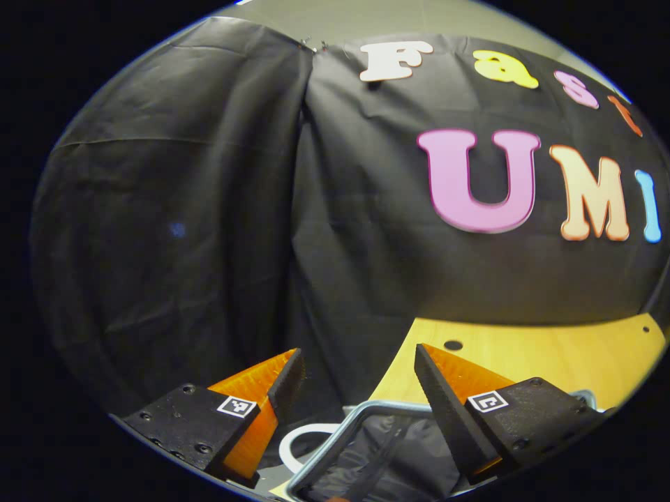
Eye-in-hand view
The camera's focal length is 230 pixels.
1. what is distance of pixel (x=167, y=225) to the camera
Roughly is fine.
37cm
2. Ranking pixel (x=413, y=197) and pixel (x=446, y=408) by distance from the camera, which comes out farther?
pixel (x=413, y=197)
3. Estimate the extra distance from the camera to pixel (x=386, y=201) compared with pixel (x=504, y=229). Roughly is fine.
15cm
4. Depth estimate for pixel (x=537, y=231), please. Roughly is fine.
39cm
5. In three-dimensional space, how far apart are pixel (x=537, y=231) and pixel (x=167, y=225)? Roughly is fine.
86cm
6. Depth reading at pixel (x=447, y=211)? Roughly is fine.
52cm
